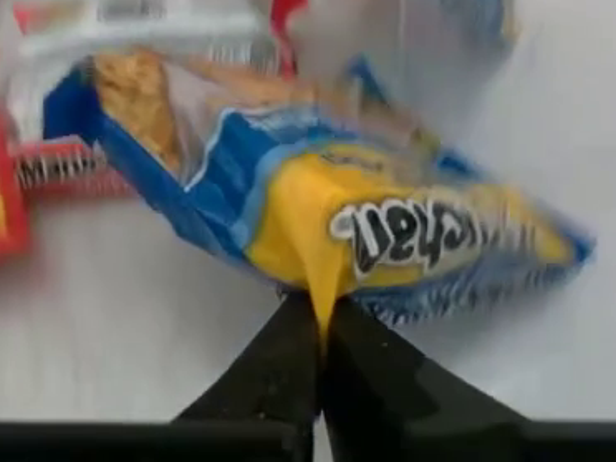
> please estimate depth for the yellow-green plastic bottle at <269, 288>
not visible
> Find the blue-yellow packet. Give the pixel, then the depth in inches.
<389, 234>, 4.2 inches
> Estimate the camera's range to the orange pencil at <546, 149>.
not in view
